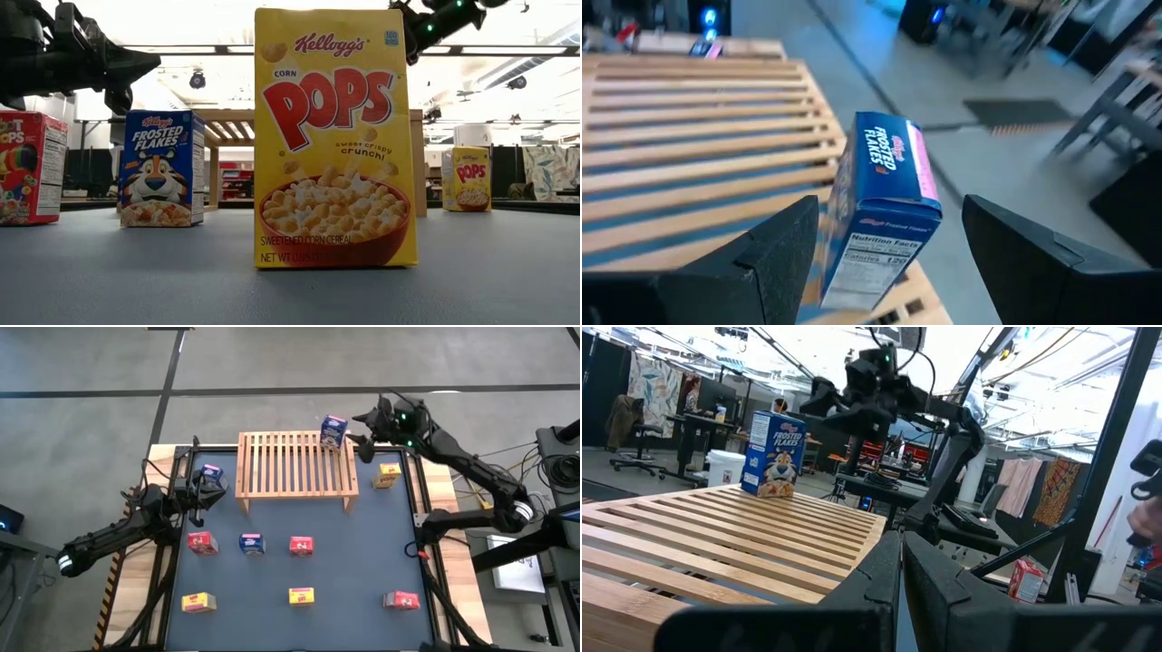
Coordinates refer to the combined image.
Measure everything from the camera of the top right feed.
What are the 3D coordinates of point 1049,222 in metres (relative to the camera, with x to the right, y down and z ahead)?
(1.118, 0.394, 1.822)

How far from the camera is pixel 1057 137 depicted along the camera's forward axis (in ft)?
8.762

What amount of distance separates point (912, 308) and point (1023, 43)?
3698mm

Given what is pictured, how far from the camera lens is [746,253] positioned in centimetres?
6.5

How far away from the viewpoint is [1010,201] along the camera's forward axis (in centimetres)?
187.6

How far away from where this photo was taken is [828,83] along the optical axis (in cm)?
230.6

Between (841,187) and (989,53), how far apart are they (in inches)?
135.96

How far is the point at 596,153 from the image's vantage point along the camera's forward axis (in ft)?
0.816

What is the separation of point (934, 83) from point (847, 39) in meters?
1.002

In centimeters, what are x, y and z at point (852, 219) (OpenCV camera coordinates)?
(-0.8, 2.8, 13.5)

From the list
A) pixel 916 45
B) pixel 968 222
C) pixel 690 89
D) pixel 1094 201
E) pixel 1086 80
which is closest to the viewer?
pixel 968 222

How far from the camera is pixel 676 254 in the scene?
20.9cm

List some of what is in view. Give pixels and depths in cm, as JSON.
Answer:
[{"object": "box", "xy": [882, 203], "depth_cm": 13.2}]

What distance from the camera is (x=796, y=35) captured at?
278.1 cm

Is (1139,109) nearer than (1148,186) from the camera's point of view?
No

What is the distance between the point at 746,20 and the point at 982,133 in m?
2.352

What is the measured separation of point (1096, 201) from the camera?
2.014 metres

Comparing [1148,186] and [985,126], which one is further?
[985,126]
